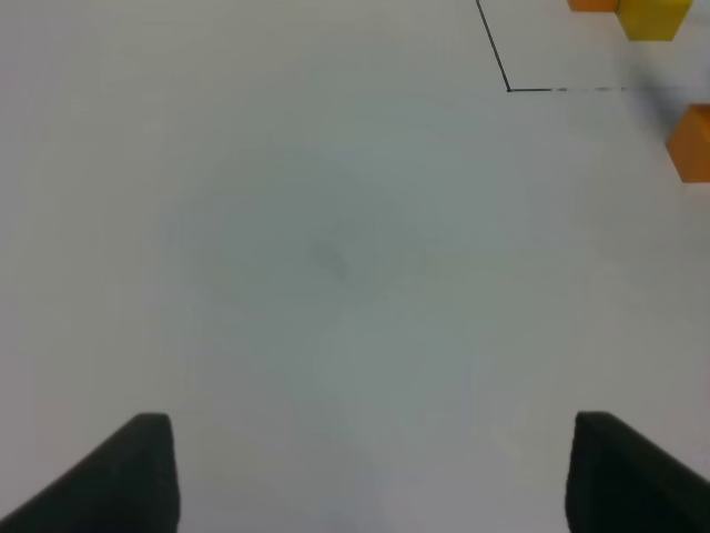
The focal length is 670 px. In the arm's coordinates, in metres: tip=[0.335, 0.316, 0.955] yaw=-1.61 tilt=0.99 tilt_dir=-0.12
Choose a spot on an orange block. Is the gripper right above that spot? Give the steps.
Orange block: pixel (690, 140)
Spot straight below the gripper: below the image
Offset right in the image ≈ 0.250 m
Offset up in the image ≈ 0.286 m
Image right, in the arm's axes = (cos(yaw), sin(yaw)) = (cos(-1.61), sin(-1.61)) = (-0.039, -0.999)
Image up, in the arm's axes = (-sin(yaw), cos(yaw)) = (0.999, -0.039)
Move = offset right × image right + offset up × image up = 0.250 × (-0.039, -0.999) + 0.286 × (0.999, -0.039) = (0.276, -0.261) m
New position = tip + move = (0.335, 0.316) + (0.276, -0.261) = (0.611, 0.055) m
Distance to move = √(0.276² + (-0.261)²) = 0.380 m
Lined up (within 0.02 m)? 0.380 ≥ 0.02, so no
